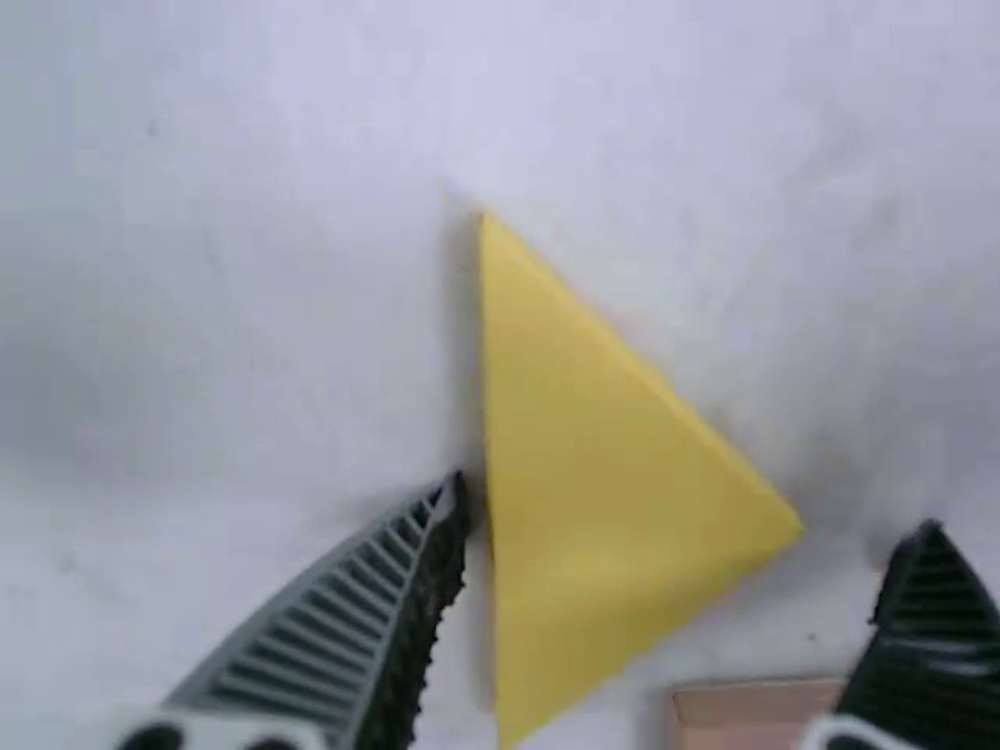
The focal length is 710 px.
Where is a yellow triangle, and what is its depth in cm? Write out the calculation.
Location: (630, 514)
Edge pixels: (487, 481), (754, 472)
Apparent size = √((754 − 487)² + (481 − 472)²) = 267 px
True size ≈ 4.3 cm
Depth = focal length × true size / apparent size = 710 × 4.3 / 267 = 11.4 cm
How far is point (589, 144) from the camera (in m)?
0.092
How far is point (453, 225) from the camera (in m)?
0.099
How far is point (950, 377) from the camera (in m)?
0.106
